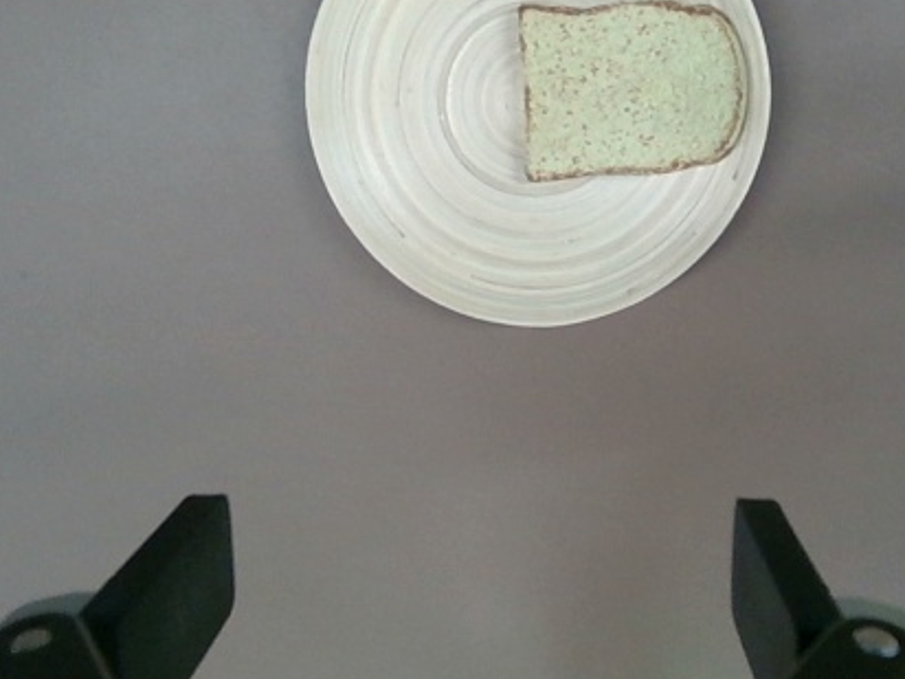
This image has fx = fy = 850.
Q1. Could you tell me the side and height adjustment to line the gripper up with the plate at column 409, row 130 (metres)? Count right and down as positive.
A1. -0.078, -0.091

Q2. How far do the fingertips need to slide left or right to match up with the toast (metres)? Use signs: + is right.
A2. 0.071

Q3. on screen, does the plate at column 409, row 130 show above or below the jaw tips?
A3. above

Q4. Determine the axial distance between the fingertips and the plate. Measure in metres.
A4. 0.432

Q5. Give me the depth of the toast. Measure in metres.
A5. 0.548

